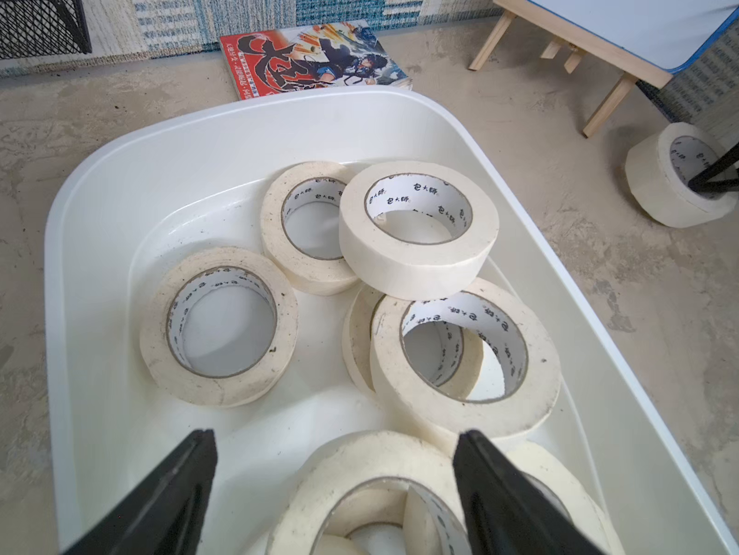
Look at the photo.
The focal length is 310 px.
[request] What's nearer the camera in this picture, the spot at pixel [74, 406] or the spot at pixel [657, 223]?
[reply] the spot at pixel [74, 406]
[request] For this image, is the leaning roll @ [371, 461] less than 0.078 m away from the camera? (Y/N)
[reply] N
[request] From the camera, how far is the spot at pixel [162, 420]? Use metres.
[reply] 0.221 m
[request] Q: distance between the spot at pixel [65, 369] and the spot at pixel [531, 363]? Use metres.
[reply] 0.261 m
[request] What distance separates the white storage box @ [53, 288] from the leaning roll @ [371, 461]? Use metres.
[reply] 0.192 m
[request] which of the spot at pixel [531, 363] and the spot at pixel [65, 369] does the camera see from farther away
[reply] the spot at pixel [531, 363]
[request] For this image, determine the depth of the white storage box @ [53, 288]. Use metres.
[reply] 0.156 m
